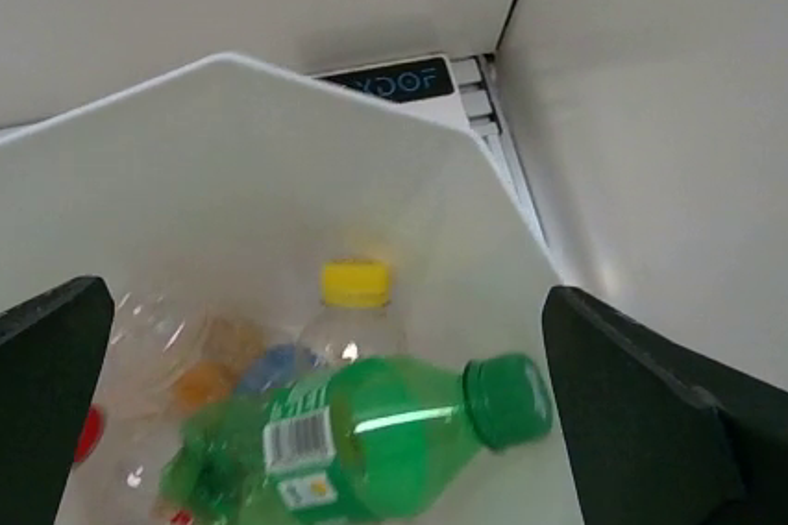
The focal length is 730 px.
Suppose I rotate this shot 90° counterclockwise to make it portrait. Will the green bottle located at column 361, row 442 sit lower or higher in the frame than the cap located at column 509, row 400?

lower

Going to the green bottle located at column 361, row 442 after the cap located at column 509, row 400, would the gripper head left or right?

left

